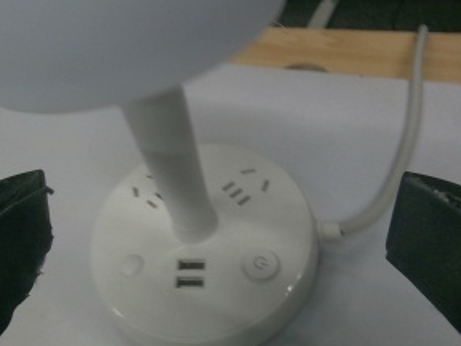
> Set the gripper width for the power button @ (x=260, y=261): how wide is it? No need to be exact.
16 mm
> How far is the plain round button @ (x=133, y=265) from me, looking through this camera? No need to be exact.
172 mm
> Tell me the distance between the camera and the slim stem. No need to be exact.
133 mm
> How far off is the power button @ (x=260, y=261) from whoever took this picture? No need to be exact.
158 mm
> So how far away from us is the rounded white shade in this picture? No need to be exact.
63 mm
